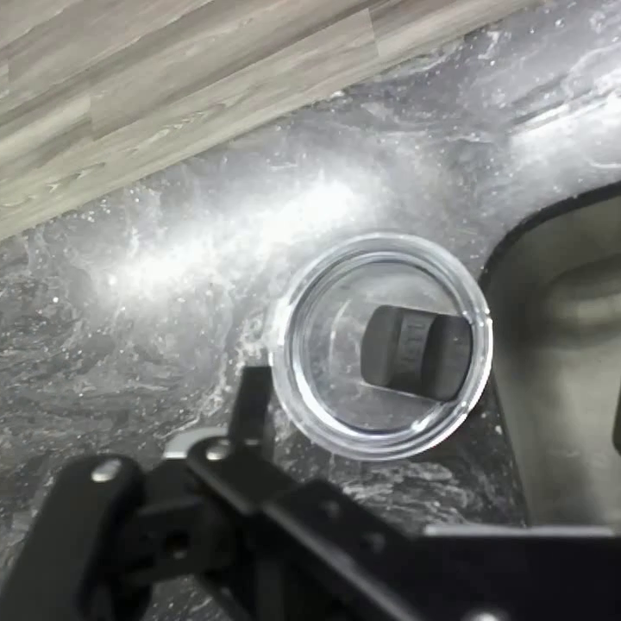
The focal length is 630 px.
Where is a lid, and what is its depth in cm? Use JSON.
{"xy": [333, 346], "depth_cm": 26.5}
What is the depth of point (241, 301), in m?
0.289
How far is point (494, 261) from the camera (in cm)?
24.5
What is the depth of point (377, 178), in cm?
27.0
